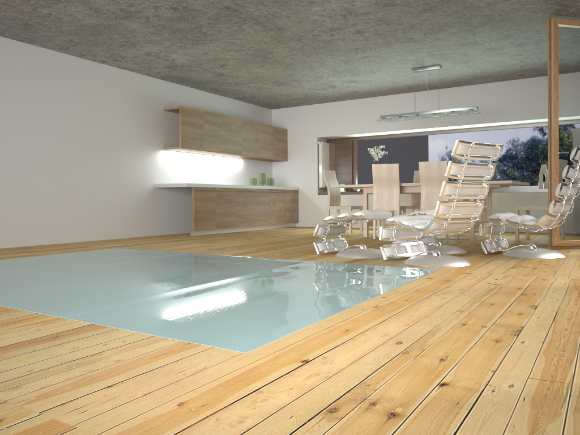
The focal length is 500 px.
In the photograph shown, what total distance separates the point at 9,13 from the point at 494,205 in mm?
7240

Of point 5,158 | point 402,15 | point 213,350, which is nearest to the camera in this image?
point 213,350

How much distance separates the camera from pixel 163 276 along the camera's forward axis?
3.56 meters

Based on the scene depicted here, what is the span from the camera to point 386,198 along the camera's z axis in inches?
268

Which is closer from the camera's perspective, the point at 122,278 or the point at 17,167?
the point at 122,278

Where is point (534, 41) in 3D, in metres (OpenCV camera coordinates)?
(2.97, -1.96, 6.10)

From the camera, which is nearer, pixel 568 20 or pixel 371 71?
pixel 568 20

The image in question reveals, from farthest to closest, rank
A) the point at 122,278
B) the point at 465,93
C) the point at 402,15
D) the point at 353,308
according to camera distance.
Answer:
1. the point at 465,93
2. the point at 402,15
3. the point at 122,278
4. the point at 353,308

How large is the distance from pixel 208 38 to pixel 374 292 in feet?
13.7

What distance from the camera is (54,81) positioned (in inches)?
251

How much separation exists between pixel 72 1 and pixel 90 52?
1690 millimetres

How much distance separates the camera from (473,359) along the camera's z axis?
5.44 feet

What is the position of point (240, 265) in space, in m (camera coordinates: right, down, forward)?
(-0.40, 0.52, 4.09)

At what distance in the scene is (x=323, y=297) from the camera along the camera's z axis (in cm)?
273

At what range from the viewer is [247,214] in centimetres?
875

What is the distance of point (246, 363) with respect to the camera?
163 cm

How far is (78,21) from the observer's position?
5329mm

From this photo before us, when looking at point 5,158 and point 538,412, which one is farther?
point 5,158

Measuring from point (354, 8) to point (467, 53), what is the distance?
2314mm

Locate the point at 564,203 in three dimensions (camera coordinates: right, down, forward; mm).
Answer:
(2445, 11, 4464)

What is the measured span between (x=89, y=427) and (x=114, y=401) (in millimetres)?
156

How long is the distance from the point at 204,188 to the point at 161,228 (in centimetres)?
93

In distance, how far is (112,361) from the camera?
1.67m
